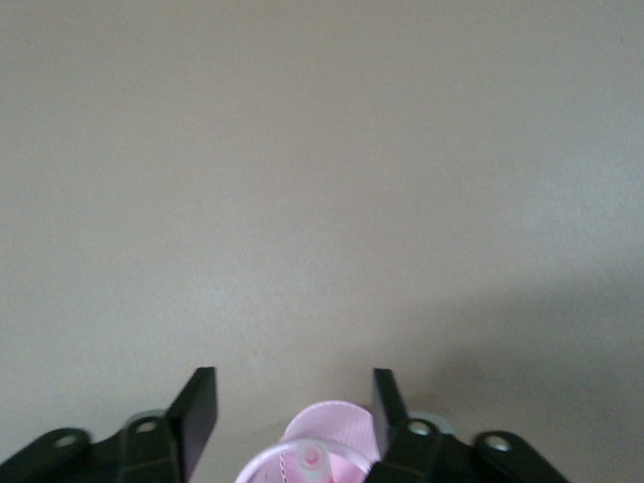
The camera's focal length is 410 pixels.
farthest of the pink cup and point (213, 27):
point (213, 27)
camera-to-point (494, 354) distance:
282 millimeters
